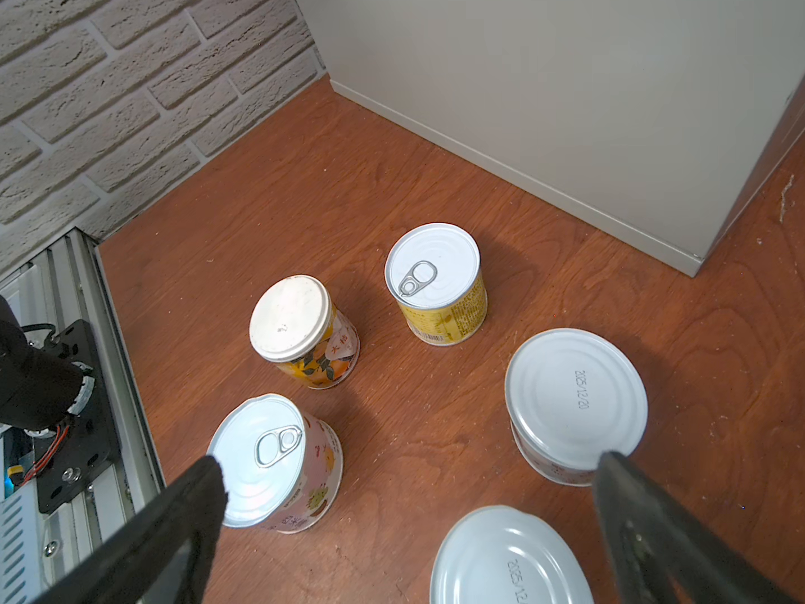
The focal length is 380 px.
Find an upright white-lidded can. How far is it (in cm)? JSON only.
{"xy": [509, 560], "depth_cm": 18.5}
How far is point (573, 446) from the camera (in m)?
0.203
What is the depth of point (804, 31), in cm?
16.2
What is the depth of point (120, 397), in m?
0.385
